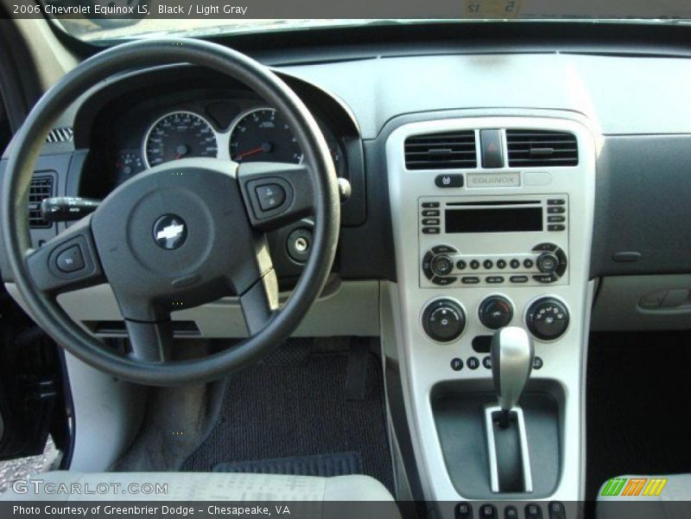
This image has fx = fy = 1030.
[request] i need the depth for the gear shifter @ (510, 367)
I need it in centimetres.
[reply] Somewhere near 124.4 centimetres.
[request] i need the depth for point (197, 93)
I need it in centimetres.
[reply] Somewhere near 135.7 centimetres.
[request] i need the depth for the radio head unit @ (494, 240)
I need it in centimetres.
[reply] Somewhere near 133.9 centimetres.
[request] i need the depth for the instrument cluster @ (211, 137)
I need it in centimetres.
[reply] Somewhere near 136.2 centimetres.
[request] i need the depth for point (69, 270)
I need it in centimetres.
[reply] Somewhere near 115.2 centimetres.
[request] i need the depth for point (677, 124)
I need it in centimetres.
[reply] Somewhere near 136.6 centimetres.
